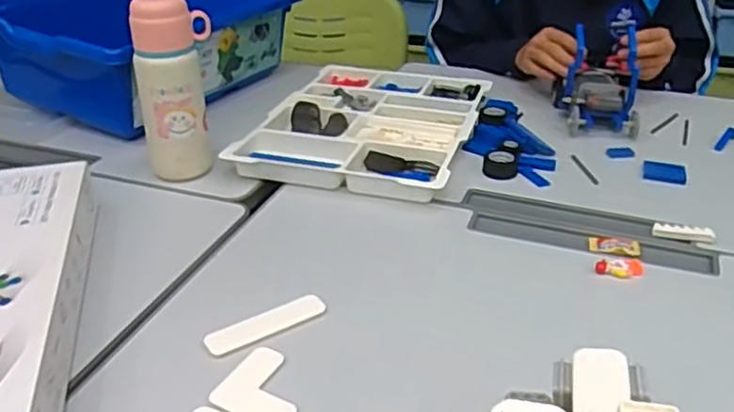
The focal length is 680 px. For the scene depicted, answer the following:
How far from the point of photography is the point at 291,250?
0.68 metres

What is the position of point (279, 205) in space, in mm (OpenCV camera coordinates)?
(-97, -1, 761)

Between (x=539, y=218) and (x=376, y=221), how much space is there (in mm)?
179

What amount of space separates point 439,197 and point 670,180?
28.8 centimetres

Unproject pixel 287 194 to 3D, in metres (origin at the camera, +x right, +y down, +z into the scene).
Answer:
(-0.091, -0.014, 0.784)

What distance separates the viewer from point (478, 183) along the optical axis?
812 millimetres

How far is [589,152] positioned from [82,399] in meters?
0.66

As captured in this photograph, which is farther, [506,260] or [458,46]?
[458,46]

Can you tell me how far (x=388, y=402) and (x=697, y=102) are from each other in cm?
76.3

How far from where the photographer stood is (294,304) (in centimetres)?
60.5

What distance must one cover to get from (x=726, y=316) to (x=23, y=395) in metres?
0.56

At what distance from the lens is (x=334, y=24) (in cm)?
156.8

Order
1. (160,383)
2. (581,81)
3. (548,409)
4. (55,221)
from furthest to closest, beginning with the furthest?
(581,81)
(55,221)
(160,383)
(548,409)

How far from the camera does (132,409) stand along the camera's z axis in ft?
1.66

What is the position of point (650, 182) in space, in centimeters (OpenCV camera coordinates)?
(34.1, -2.9, 82.1)

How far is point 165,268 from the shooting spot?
25.72 inches

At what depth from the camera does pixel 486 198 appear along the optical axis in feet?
2.58

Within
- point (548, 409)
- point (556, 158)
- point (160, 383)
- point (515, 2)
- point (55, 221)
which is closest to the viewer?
point (548, 409)

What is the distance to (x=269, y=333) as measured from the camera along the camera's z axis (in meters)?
0.57

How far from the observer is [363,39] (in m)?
1.57

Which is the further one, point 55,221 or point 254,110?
point 254,110

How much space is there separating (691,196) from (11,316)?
70.3 centimetres

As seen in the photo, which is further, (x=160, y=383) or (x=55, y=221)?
(x=55, y=221)
